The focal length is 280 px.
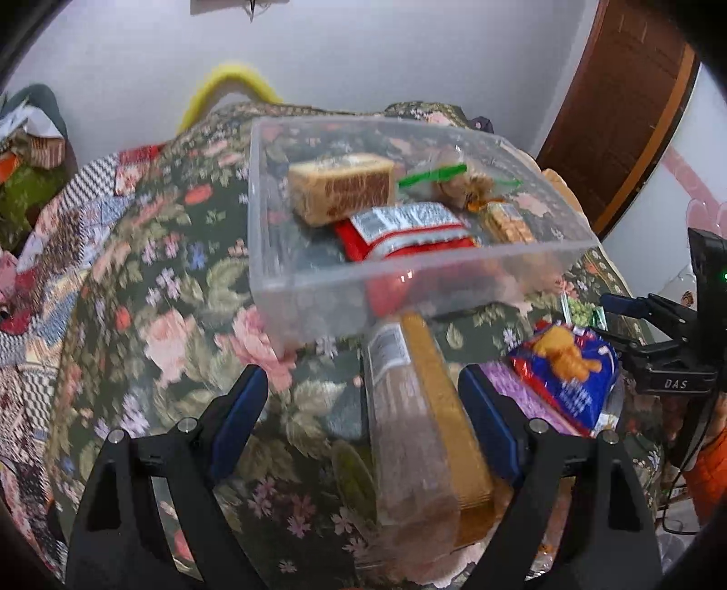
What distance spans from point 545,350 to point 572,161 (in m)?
2.13

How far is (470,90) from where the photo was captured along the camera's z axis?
1.25m

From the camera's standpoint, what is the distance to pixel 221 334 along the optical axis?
161 mm

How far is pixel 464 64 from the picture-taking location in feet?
3.56

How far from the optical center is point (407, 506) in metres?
0.06

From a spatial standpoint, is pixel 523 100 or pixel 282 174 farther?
pixel 523 100

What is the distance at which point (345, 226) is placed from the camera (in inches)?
7.77

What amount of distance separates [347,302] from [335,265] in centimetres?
7.7

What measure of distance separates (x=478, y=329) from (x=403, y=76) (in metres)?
1.46

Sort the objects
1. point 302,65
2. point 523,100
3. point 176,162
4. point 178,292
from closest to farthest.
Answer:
1. point 178,292
2. point 176,162
3. point 302,65
4. point 523,100

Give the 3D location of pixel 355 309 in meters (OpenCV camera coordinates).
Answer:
(-0.004, 0.008, 0.137)

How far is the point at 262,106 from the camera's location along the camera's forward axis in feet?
1.55

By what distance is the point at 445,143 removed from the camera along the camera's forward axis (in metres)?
0.23

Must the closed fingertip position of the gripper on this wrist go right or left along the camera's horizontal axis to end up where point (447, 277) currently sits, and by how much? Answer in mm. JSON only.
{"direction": "right", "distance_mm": 42}

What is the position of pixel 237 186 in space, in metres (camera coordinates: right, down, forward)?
(-0.121, -0.102, 0.233)

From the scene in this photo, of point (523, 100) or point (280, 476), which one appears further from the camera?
point (523, 100)

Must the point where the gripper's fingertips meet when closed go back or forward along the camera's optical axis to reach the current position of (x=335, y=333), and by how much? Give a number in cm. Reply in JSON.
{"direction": "forward", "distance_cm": 3.0}

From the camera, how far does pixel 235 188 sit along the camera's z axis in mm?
232

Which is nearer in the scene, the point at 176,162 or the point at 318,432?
the point at 318,432

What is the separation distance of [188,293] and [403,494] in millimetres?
179

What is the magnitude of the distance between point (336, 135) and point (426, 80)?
4.685 feet

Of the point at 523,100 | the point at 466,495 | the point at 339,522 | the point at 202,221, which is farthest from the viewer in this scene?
the point at 523,100

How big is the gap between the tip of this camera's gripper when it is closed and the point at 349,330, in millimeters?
35

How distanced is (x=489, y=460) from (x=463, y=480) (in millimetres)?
13

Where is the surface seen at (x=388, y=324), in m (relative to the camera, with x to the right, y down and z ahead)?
(0.013, 0.017, 0.146)

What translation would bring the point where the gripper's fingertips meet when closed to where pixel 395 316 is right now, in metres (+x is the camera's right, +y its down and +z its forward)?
(0.017, -0.022, 0.023)

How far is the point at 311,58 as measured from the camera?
89.8 cm
